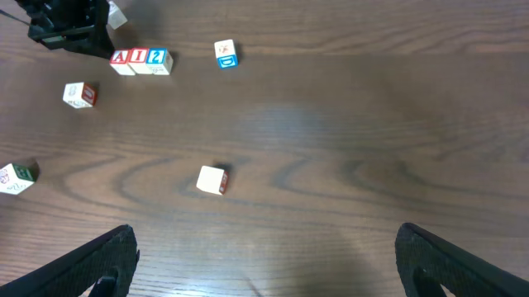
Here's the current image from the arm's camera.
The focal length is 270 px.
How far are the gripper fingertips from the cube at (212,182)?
From the end effector fingertips to the cube at (212,182) it is 26.6 cm.

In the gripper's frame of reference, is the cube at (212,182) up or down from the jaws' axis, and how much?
The up/down offset of the cube at (212,182) from the tool axis, in the end effector's frame, is 11.7 cm down.

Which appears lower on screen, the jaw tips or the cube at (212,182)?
The jaw tips are lower in the image.

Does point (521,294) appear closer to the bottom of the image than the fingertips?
Yes.

